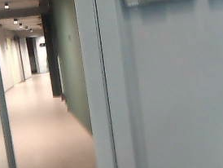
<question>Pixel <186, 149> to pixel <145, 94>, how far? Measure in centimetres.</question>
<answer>7.8</answer>
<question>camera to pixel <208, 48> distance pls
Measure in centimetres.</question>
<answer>39.0</answer>
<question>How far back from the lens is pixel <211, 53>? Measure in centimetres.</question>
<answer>39.0</answer>
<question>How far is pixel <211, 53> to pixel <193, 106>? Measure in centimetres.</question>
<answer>6.2</answer>
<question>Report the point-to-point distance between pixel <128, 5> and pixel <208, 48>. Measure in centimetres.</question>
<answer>10.1</answer>
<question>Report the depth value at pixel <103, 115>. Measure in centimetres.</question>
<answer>44.6</answer>
